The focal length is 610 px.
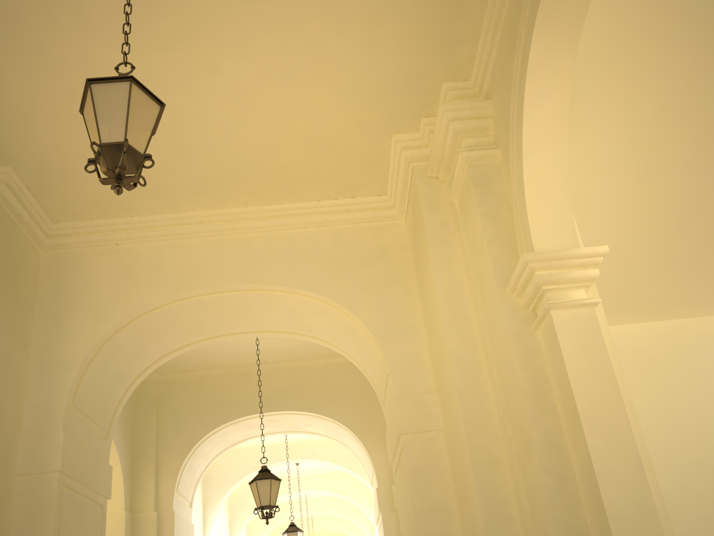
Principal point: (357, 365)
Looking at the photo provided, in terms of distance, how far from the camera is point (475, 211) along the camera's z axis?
567cm

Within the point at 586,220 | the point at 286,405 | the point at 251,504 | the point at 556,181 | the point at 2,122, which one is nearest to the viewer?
the point at 556,181

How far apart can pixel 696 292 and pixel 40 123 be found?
35.5ft

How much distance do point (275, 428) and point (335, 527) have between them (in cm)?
1578

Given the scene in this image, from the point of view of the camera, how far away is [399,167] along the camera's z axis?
6.97m

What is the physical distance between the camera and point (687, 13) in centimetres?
582

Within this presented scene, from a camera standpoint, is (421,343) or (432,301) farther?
(421,343)

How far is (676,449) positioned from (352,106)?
876 cm

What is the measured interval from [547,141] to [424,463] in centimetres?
331

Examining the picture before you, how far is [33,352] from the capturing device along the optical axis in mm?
6883

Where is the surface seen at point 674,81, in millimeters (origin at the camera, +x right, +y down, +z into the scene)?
(3416, -3054, 6568)

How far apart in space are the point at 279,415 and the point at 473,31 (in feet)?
25.1

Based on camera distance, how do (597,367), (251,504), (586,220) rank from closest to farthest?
(597,367), (586,220), (251,504)

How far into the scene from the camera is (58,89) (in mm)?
5670

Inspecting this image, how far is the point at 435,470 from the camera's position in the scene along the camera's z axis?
640 centimetres

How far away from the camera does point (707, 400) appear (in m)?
11.6

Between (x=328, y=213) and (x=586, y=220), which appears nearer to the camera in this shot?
(x=328, y=213)

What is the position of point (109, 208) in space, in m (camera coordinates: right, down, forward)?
(-2.92, -1.86, 7.22)

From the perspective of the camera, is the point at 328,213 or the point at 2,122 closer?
the point at 2,122

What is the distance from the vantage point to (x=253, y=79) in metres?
5.82

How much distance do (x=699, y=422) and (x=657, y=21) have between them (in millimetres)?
7891

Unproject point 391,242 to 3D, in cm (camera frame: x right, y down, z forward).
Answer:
(43, -152, 754)

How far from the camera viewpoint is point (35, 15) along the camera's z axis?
5.01m
